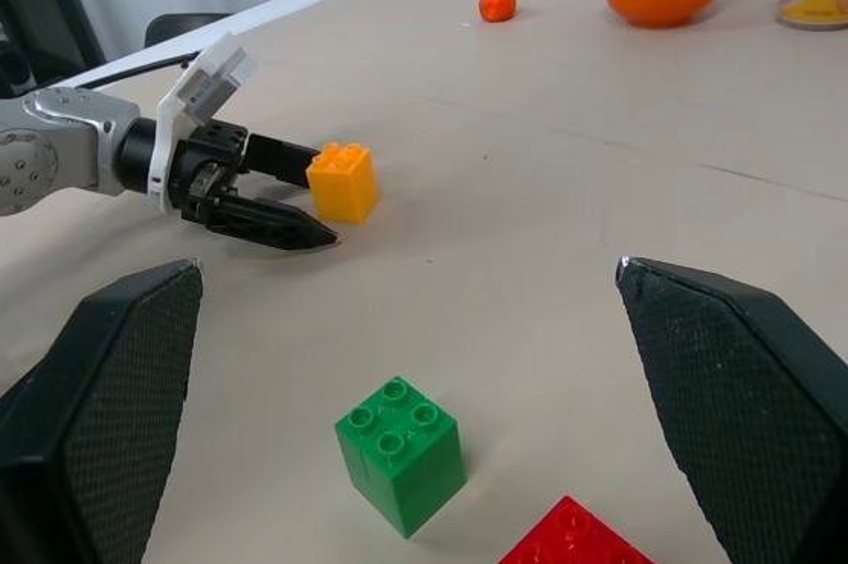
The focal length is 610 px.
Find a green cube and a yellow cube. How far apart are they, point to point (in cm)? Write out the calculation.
Green cube: pixel (400, 450), depth ≈ 18.8 cm
Yellow cube: pixel (343, 182), depth ≈ 35.3 cm
Offset across the image ≈ 9.5 cm
Depth offset = 35.3 - 18.8 = 16.5 cm
Distance = √(offset across the image² + depth offset²) = √(9.5² + 16.5²) = 19.0 cm
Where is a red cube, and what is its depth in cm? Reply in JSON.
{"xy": [577, 551], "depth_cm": 15.6}
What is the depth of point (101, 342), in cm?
6.8
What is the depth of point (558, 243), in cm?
31.3
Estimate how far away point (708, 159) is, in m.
0.350
